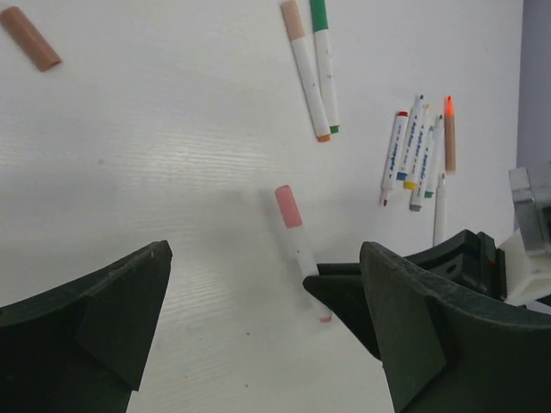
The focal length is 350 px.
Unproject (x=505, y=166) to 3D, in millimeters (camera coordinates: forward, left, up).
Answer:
(600, -401, 71)

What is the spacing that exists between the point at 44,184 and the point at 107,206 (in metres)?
0.036

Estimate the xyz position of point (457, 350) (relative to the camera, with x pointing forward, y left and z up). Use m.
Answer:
(0.072, -0.038, -0.030)

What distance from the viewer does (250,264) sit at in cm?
28.6

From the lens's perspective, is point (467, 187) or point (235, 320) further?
point (467, 187)

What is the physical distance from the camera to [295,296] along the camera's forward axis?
31.6 centimetres

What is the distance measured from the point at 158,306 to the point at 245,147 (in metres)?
0.165

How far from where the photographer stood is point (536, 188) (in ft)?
0.576

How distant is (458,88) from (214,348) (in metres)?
0.466

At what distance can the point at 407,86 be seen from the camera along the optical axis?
408 millimetres

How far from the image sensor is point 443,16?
45.3cm

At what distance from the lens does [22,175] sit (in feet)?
0.627

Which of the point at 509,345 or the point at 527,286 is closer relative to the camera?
the point at 509,345

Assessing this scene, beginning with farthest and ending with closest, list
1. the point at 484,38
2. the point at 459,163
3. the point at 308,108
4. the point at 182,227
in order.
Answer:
the point at 484,38 > the point at 459,163 > the point at 308,108 > the point at 182,227

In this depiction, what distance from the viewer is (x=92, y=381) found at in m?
0.089

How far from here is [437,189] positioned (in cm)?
46.3

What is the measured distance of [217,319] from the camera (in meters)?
0.270

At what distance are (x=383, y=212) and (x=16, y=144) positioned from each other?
334 millimetres

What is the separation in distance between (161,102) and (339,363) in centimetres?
30.1

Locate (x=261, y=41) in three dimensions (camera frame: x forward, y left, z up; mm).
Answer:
(282, 12, 134)

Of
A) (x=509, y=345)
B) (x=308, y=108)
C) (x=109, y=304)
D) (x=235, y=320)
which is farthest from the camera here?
(x=308, y=108)

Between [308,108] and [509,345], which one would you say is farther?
[308,108]

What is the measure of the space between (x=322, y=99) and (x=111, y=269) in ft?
0.871
